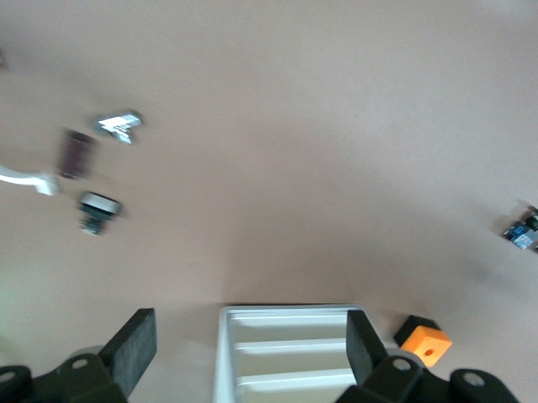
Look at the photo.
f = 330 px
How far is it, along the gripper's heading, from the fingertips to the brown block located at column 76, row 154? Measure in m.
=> 0.287 meters
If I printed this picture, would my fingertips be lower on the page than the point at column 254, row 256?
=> Yes
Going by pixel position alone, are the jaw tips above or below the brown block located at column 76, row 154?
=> Below
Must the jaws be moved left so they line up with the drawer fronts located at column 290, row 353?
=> No
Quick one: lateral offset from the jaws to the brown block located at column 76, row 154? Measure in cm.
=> Left by 25.7 centimeters
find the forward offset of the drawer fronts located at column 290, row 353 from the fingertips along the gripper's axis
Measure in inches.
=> 15.1 inches
